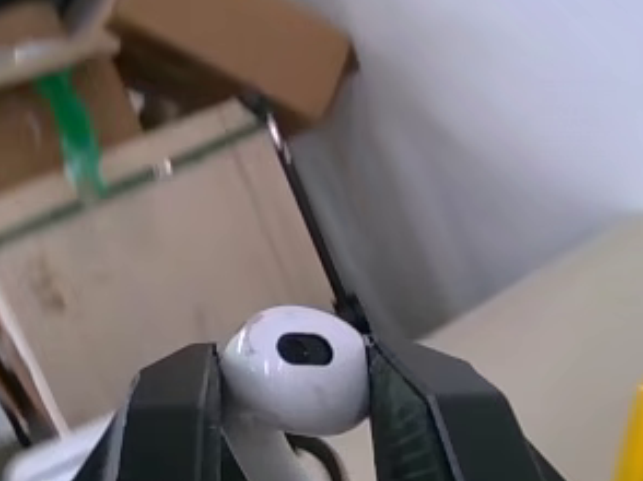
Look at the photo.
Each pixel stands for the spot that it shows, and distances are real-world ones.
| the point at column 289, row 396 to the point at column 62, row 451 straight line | 0.13m |
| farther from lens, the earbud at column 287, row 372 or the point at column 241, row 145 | the point at column 241, row 145 |
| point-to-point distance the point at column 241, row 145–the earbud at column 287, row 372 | 1.01m |
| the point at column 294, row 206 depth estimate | 1.12m |
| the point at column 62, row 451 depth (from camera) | 0.21m |
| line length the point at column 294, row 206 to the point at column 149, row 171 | 0.19m |
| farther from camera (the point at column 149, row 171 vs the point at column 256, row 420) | the point at column 149, row 171 |
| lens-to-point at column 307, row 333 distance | 0.10m |
